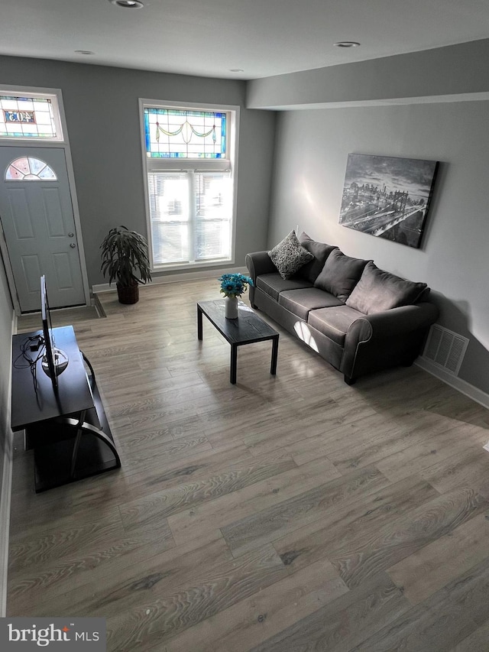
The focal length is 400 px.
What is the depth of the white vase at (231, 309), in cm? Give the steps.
Opposite edges: (231, 296), (231, 320)
True size: about 22.8 cm
Size in pixels = 320 - 296 = 24 px
Depth = focal length * true size / size in pixels = 400 * 22.8 / 24 = 380.0 cm
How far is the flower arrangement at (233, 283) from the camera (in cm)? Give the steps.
Opposite edges: (220, 285), (253, 285)
True size: about 31.2 cm
Size in pixels = 253 - 220 = 33 px
Depth = focal length * true size / size in pixels = 400 * 31.2 / 33 = 378.2 cm
